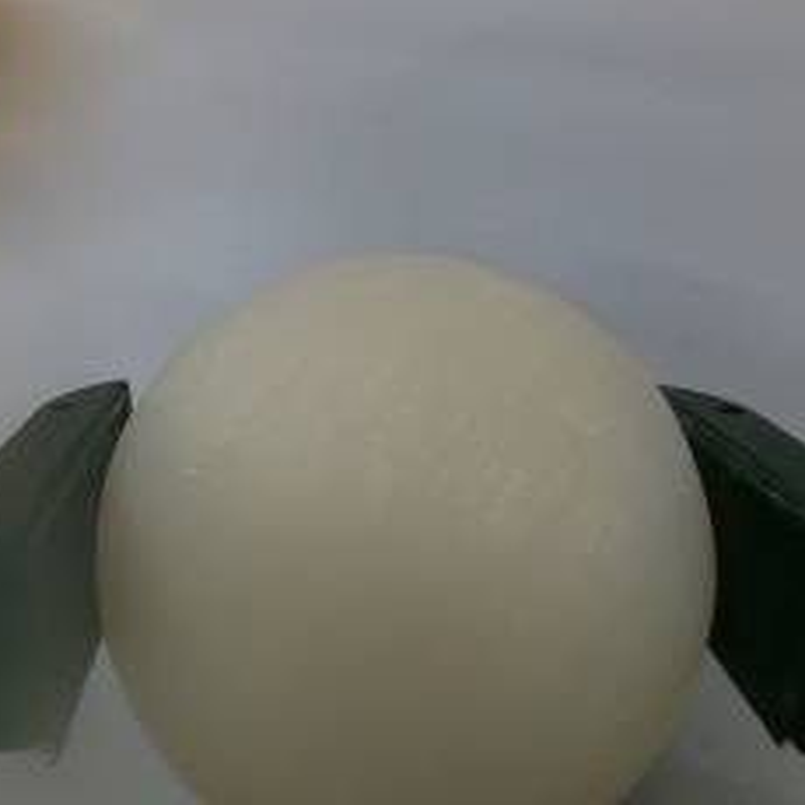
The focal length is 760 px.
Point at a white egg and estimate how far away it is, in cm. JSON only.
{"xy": [407, 540], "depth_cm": 7.0}
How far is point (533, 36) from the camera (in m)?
0.161
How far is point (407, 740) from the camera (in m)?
0.069
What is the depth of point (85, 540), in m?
0.080
